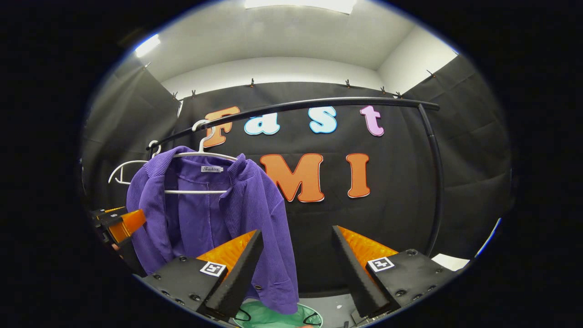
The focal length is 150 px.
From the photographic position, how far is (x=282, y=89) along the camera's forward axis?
1039 millimetres

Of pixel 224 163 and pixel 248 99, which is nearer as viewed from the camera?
pixel 224 163

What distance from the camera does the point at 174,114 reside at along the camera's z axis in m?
0.903

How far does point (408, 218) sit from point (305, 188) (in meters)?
0.950

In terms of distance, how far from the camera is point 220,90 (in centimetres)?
102.1

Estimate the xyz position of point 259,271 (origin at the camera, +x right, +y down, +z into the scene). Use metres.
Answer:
(-0.091, 0.322, 0.295)

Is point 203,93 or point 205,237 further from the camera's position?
point 203,93

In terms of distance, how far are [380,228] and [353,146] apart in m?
0.728

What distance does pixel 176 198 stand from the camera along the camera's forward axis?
10.40 inches

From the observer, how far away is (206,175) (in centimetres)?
32.4

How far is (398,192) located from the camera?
0.903 metres

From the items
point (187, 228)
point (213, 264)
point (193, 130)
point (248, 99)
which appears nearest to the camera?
point (213, 264)

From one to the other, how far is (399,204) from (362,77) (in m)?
2.211

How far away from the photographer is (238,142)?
3.018 ft

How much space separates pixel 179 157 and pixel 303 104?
0.326m

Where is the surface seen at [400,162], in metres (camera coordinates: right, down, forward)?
(0.864, -0.043, 0.941)

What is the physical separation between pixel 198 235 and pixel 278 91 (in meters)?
1.178

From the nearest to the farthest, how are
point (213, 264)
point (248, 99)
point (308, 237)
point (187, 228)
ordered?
1. point (213, 264)
2. point (187, 228)
3. point (308, 237)
4. point (248, 99)

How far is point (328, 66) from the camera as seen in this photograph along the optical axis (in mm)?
1727

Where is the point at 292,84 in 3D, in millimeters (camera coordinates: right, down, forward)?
(0, -805, 1058)

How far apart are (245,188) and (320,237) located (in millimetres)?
727

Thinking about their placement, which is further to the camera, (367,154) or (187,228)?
(367,154)

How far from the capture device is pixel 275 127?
95.2 cm
